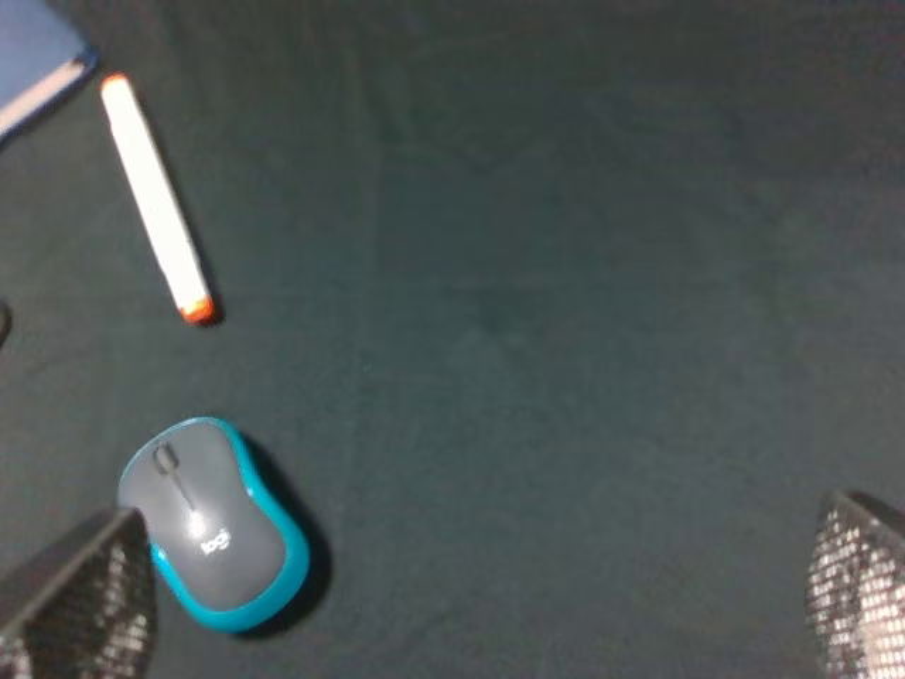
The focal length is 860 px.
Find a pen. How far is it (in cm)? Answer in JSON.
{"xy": [157, 198], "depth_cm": 43.6}
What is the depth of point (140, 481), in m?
0.367
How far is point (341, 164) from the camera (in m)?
0.454
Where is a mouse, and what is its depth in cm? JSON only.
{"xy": [214, 522], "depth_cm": 35.2}
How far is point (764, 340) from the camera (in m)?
0.409
